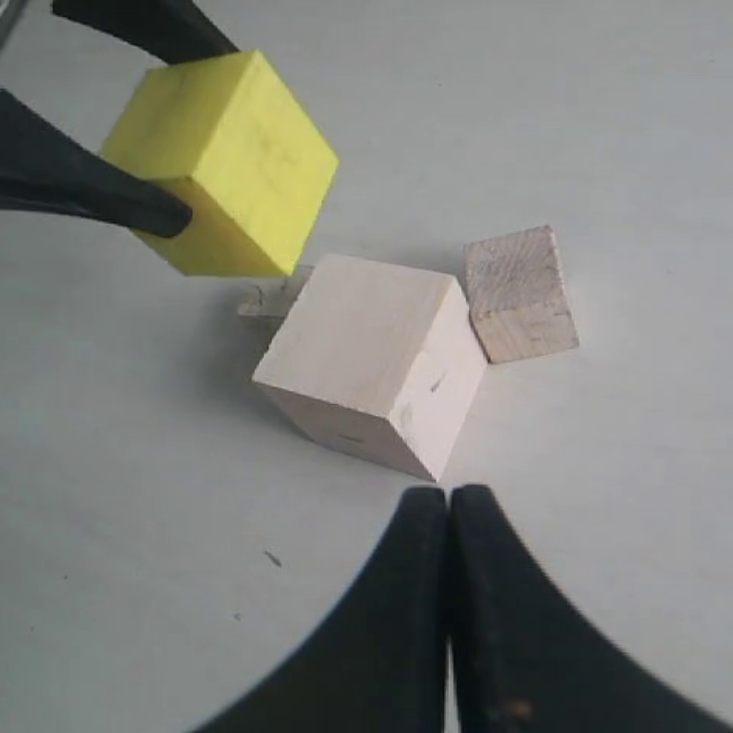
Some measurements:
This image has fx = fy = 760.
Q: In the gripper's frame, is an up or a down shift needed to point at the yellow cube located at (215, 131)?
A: Up.
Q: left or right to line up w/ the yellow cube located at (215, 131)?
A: Left.
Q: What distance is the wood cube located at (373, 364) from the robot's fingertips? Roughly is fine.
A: 24 centimetres.
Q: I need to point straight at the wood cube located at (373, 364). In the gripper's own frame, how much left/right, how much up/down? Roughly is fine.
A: 3 centimetres to the left; 7 centimetres down.
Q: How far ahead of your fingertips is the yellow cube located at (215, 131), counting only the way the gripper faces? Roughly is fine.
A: 16 centimetres.
